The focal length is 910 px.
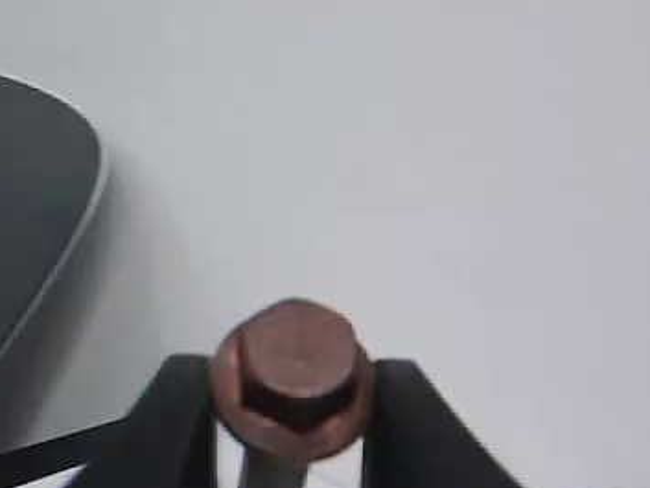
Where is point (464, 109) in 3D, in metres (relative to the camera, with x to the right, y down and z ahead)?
(0.119, -0.115, 0.775)

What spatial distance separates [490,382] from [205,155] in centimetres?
35.6

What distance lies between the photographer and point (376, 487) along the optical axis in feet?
0.356

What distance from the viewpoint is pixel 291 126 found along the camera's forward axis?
2.823 feet

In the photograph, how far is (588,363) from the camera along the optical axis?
738 millimetres

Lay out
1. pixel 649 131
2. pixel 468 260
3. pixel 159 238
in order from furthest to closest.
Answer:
pixel 159 238, pixel 468 260, pixel 649 131

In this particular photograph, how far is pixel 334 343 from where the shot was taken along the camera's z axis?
109 mm

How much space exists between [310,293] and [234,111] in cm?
19.5

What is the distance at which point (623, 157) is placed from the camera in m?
0.716

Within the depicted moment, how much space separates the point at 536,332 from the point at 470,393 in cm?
8.0

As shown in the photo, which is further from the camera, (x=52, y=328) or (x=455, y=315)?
(x=52, y=328)

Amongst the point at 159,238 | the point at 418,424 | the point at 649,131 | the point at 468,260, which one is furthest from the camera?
the point at 159,238

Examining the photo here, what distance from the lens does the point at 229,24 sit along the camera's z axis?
88.5cm

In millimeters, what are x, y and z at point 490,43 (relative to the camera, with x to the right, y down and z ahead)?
(138, -168, 759)

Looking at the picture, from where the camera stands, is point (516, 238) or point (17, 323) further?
point (17, 323)

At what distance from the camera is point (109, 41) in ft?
3.157

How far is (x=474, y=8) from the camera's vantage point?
0.762m

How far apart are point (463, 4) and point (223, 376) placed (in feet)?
2.319

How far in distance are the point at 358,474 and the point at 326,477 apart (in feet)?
0.109

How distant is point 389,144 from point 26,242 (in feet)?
1.265

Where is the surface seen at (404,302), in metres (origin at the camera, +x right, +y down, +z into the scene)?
(0.070, 0.052, 0.817)

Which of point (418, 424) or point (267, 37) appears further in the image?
point (267, 37)

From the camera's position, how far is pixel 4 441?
1.087 metres
